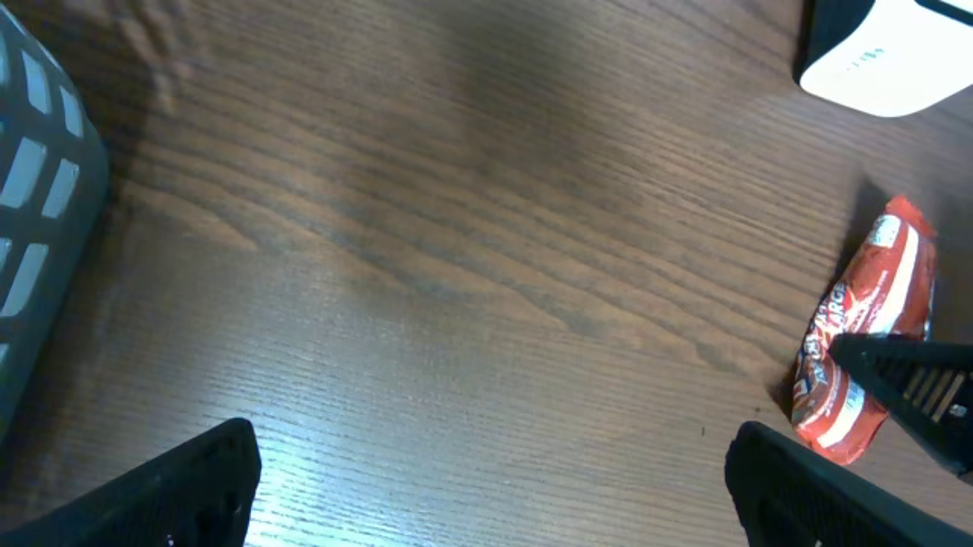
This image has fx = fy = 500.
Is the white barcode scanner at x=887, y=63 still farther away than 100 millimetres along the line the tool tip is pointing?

Yep.

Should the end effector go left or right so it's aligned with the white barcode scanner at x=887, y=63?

Should be right.

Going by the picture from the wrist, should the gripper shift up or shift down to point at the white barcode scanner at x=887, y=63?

Up.

